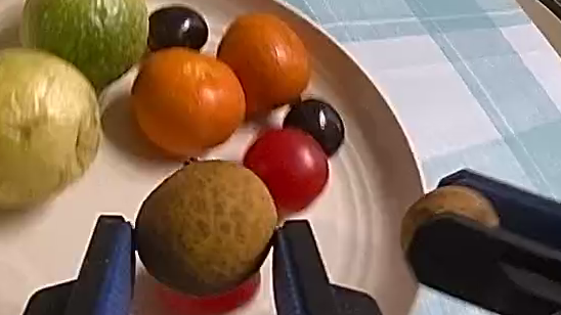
Would the red tomato near column 286, row 168 need a longer hook than the brown longan to pull it in to the camera?
yes
Is the claim 'the red tomato near column 286, row 168 is nearer the camera than the brown longan' false?
yes
